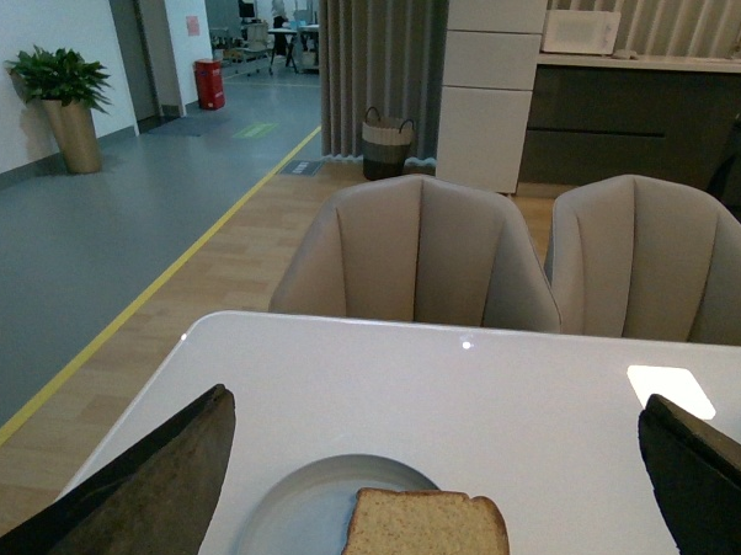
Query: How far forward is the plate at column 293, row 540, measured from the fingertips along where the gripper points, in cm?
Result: 20
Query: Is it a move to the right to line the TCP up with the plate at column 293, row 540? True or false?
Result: False.
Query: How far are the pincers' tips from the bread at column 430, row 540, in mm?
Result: 358
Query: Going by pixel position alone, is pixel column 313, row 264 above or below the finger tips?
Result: Above.
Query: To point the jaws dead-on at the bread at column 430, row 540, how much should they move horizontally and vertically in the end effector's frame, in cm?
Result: right 3, down 31
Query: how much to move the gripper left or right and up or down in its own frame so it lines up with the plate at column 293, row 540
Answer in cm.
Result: left 9, down 34
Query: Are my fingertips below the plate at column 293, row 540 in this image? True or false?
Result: False.
